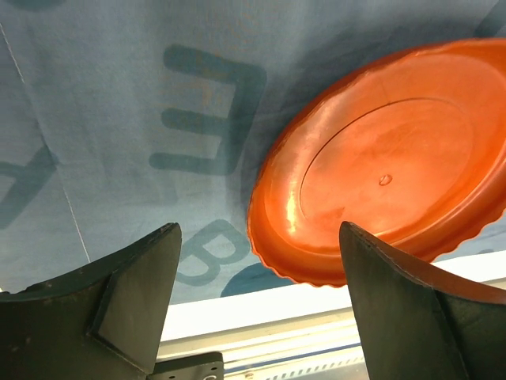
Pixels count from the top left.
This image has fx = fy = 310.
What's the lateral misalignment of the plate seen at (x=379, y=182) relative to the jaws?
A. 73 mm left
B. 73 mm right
B.

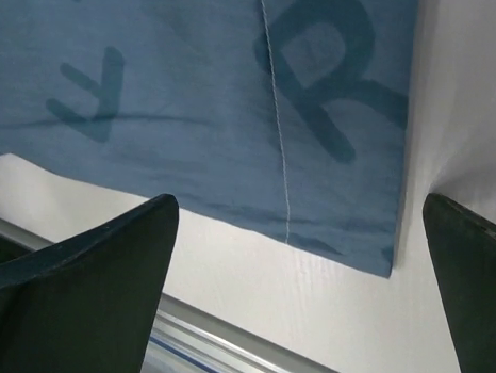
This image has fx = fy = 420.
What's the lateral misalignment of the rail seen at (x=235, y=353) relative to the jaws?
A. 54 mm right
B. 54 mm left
B.

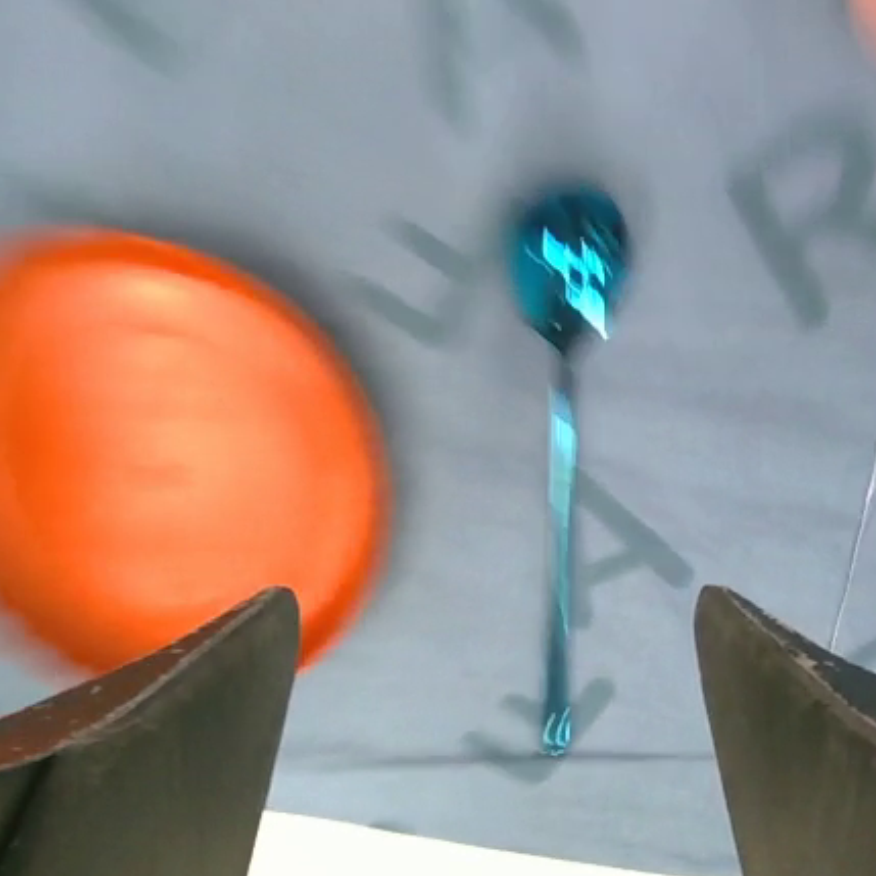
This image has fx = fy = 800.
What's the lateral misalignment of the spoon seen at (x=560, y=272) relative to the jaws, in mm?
18 mm right

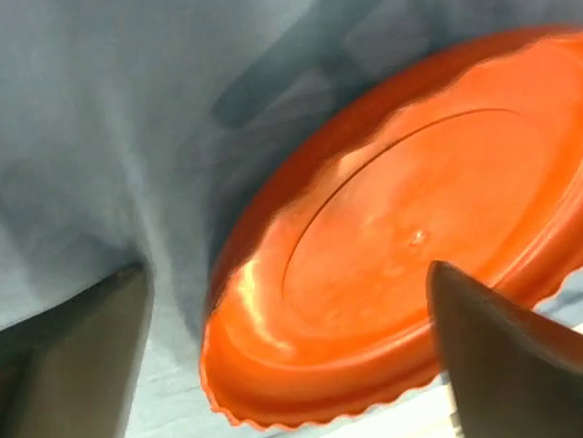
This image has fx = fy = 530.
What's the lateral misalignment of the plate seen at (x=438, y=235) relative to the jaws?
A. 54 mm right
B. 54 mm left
A.

